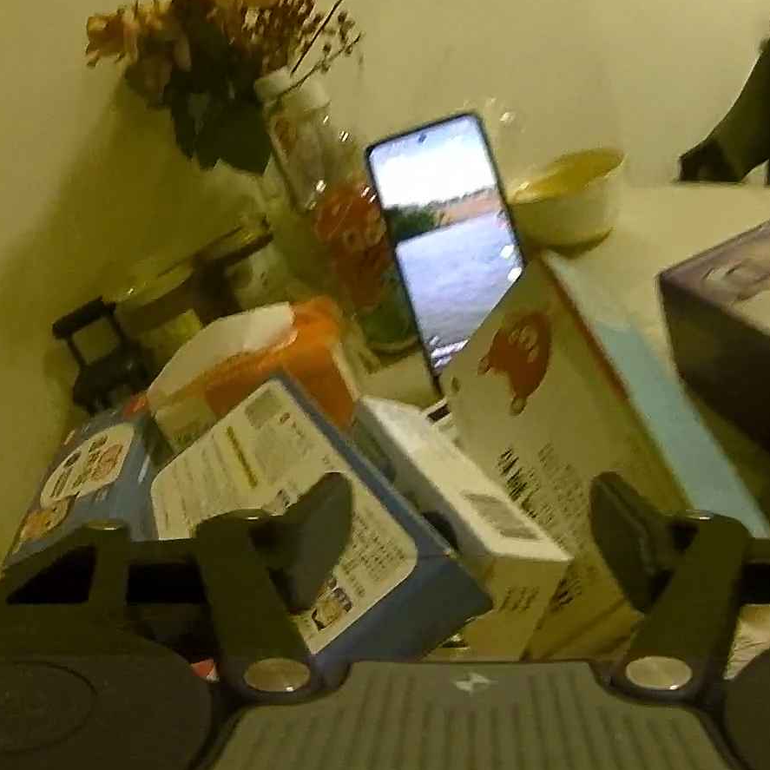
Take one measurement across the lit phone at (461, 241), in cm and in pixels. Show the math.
Physical size ≈ 7.3 cm
Opposite edges: (394, 262), (513, 226)
Size in pixels = √((513 - 394)² + (262 - 226)²) = 124 px
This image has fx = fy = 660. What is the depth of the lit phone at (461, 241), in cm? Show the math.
Depth = focal length × physical size / size in pixels = 660 × 7.3 / 124 = 38.9 cm
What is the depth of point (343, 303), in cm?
45.5
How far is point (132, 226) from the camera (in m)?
0.591
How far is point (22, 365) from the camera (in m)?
0.549
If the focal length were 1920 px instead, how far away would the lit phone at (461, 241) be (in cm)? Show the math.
Depth = focal length × physical size / size in pixels = 1920 × 7.3 / 124 = 113.0 cm
